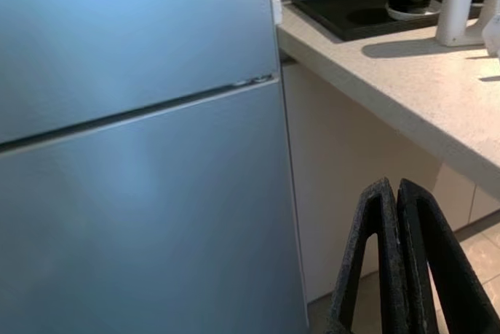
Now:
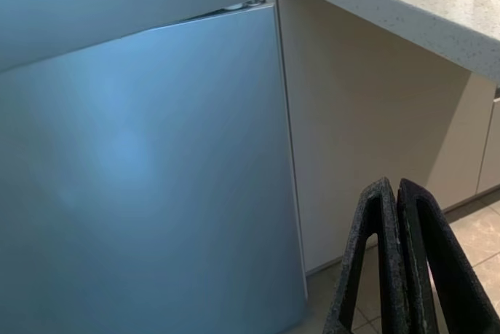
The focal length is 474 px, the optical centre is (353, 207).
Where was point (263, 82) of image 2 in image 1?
[268, 145]
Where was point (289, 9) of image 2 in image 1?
[293, 80]
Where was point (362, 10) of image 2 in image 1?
[358, 97]
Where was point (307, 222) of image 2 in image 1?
[308, 258]
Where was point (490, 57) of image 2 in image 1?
[468, 162]
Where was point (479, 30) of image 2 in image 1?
[458, 137]
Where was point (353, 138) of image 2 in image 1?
[351, 182]
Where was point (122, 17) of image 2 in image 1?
[143, 101]
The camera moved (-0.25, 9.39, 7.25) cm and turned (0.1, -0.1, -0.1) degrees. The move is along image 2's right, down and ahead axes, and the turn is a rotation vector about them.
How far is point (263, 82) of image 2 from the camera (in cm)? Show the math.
Same point in image 1: (268, 145)
Lens distortion: small
Without the rotation = (268, 145) rotated by (-0.1, 0.1, 0.1) degrees = (269, 146)
Disparity in y = 146 − 82 = 64 px
Pixels from centre = 146 − 207 = -61 px
Depth = (focal length × move down − pixels from centre × move ahead) ÷ disparity = (474 × 9.39 − (-61) × 7.25) ÷ 64 = (4450.86 − (-442.25)) ÷ 64 = 4893.11 ÷ 64 = 76.5 cm
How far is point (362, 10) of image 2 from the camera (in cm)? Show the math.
Same point in image 1: (358, 97)
Lens distortion: small
Without the rotation = (358, 97) rotated by (-0.1, 0.1, 0.1) degrees = (359, 98)
Disparity in y = 98 − 10 = 88 px
Pixels from centre = 98 − 207 = -109 px
Depth = (focal length × move down − pixels from centre × move ahead) ÷ disparity = (474 × 9.39 − (-109) × 7.25) ÷ 88 = (4450.86 − (-790.25)) ÷ 88 = 5241.11 ÷ 88 = 59.6 cm
